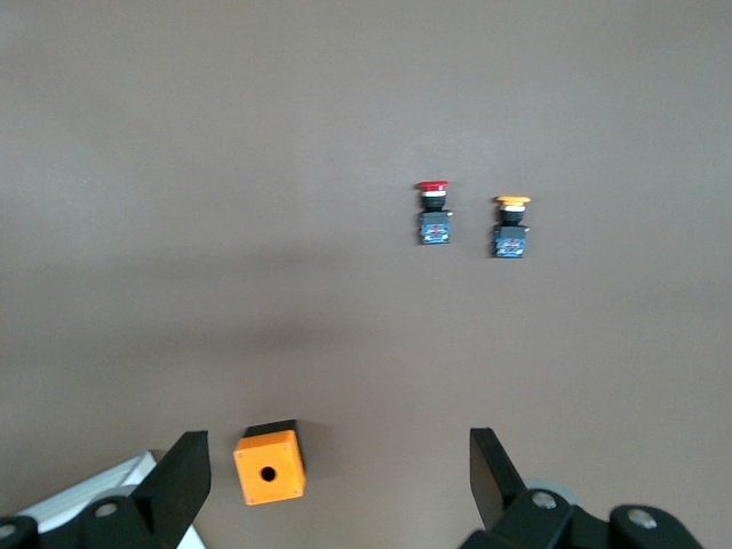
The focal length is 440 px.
(1) Does the cabinet surpass 36mm in width?
A) No
B) Yes
Solution: B
(2) Camera distance of the cabinet?
A) 556mm
B) 357mm
Solution: A
